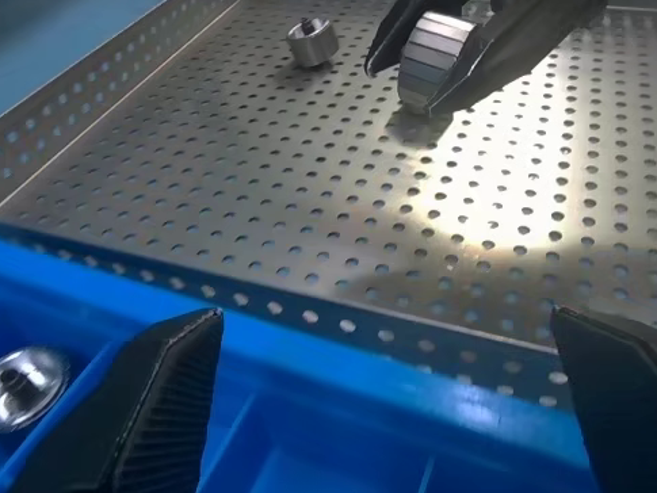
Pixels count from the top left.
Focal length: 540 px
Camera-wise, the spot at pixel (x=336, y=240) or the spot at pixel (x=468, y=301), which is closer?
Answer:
The spot at pixel (x=468, y=301).
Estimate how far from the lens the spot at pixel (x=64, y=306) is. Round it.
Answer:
18 centimetres.
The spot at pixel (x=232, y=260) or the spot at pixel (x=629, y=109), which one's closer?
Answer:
The spot at pixel (x=232, y=260).
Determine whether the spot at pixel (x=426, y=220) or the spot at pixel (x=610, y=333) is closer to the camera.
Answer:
The spot at pixel (x=610, y=333).
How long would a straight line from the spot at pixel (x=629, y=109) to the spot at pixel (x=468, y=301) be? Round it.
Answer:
20 centimetres.
